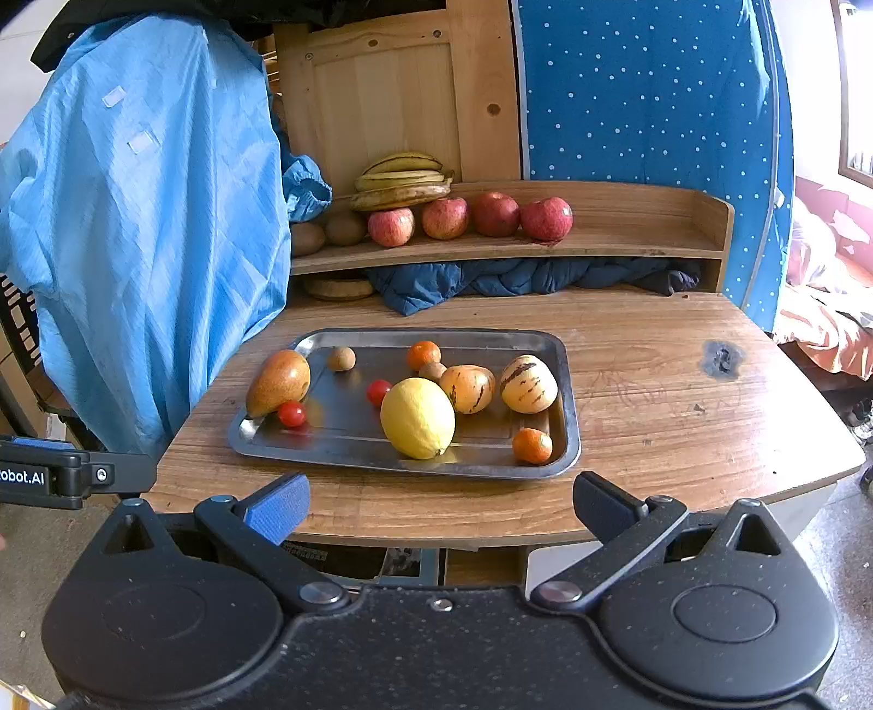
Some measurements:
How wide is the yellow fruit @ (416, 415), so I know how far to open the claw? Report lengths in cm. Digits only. 5.4
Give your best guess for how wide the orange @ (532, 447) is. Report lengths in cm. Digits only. 3.0
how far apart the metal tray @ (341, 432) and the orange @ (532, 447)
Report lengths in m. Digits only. 0.166
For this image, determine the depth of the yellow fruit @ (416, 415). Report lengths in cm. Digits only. 29.5
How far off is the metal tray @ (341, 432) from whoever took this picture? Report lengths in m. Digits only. 0.351
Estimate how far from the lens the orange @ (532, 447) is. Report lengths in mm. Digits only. 291
